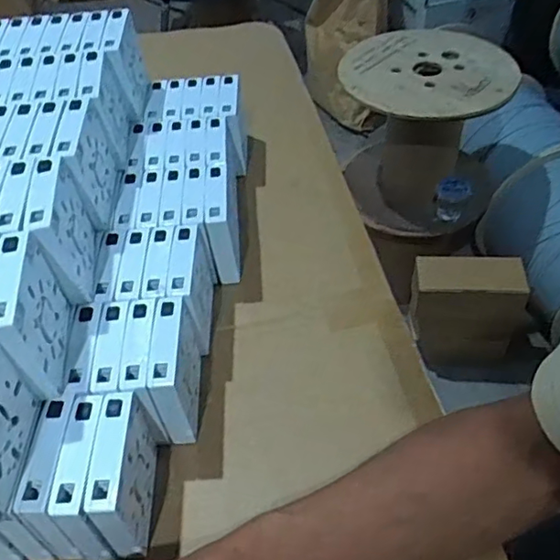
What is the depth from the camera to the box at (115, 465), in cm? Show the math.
Opposite edges: (131, 392), (114, 552)
Actual span across the view ≈ 11.5 cm
Span in the image = √((131 − 114)² + (552 − 392)²) = 161 px
Focal length ≈ 590 px
Distance = focal length × actual span / span in the image = 590 × 11.5 / 161 = 42.1 cm
